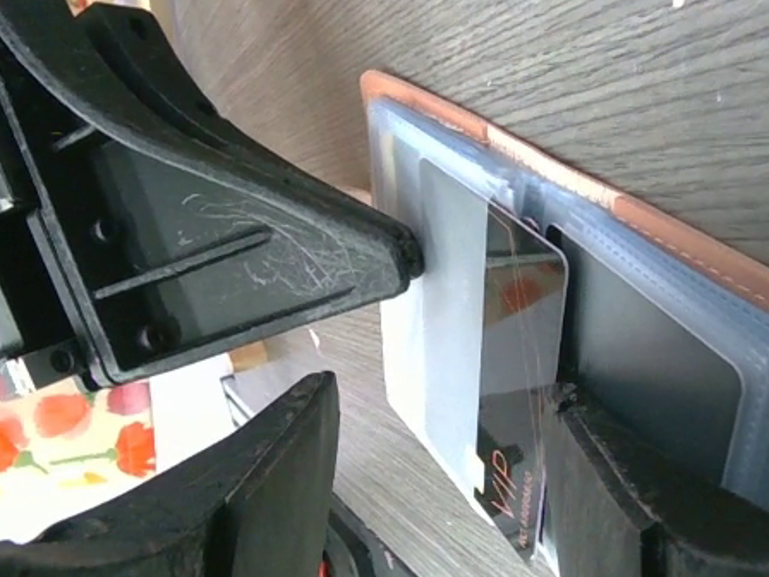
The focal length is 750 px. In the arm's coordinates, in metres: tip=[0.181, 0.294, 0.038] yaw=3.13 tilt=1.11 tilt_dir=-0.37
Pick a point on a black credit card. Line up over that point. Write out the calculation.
Black credit card: at (510, 464)
Going straight down, the gripper lands at: (507, 376)
Gap right in the picture ≈ 0.003 m
Gap up in the picture ≈ -0.022 m
Picture right, in the arm's axes = (cos(yaw), sin(yaw)) = (cos(3.13), sin(3.13)) = (-1.000, 0.012)
Picture up, in the arm's axes = (-sin(yaw), cos(yaw)) = (-0.012, -1.000)
Move = gap right * picture right + gap up * picture up = 0.003 * (-1.000, 0.012) + (-0.022) * (-0.012, -1.000) = (-0.003, 0.022) m
Target = tip + move = (0.181, 0.294) + (-0.003, 0.022) = (0.178, 0.316) m
Distance to move = sqrt((-0.003)^2 + 0.022^2) = 0.022 m
Lined up before the move (within 0.02 m)? 0.022 >= 0.02, so no
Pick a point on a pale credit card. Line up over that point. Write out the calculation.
Pale credit card: at (431, 344)
Going straight down, the gripper lands at: (507, 376)
Gap right in the picture ≈ -0.032 m
Gap up in the picture ≈ -0.010 m, ignoring height (the point only appears above the landing spot because of the viewpoint)
Picture right, in the arm's axes = (cos(yaw), sin(yaw)) = (cos(3.13), sin(3.13)) = (-1.000, 0.012)
Picture up, in the arm's axes = (-sin(yaw), cos(yaw)) = (-0.012, -1.000)
Move = gap right * picture right + gap up * picture up = -0.032 * (-1.000, 0.012) + (-0.010) * (-0.012, -1.000) = (0.032, 0.010) m
Target = tip + move = (0.181, 0.294) + (0.032, 0.010) = (0.213, 0.304) m
Distance to move = sqrt(0.032^2 + 0.010^2) = 0.034 m
Lined up before the move (within 0.02 m)? 0.034 >= 0.02, so no
